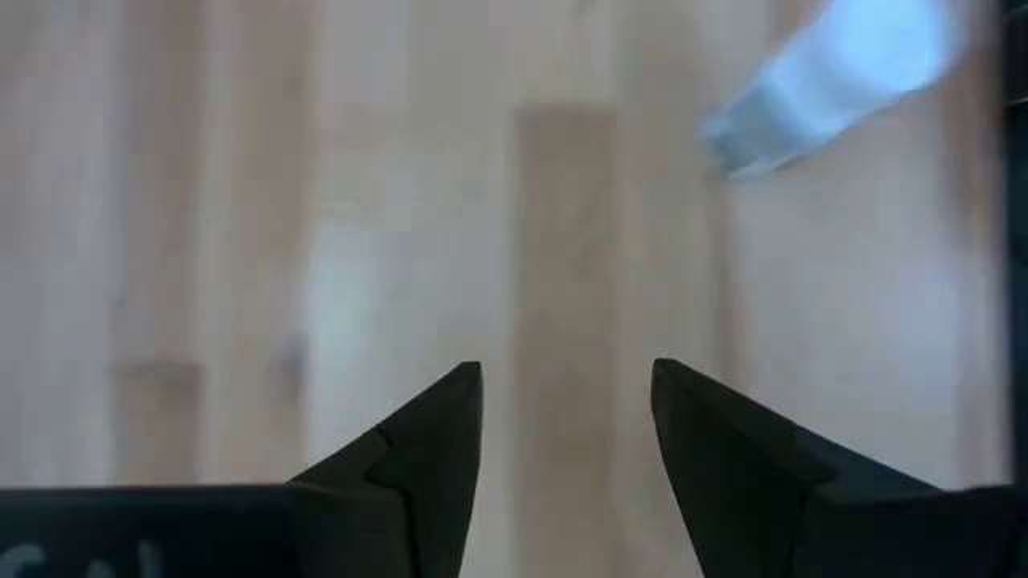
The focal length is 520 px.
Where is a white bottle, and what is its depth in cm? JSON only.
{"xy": [876, 48], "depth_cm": 15.7}
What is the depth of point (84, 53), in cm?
22.0
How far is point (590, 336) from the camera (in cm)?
23.0
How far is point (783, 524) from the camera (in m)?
0.061
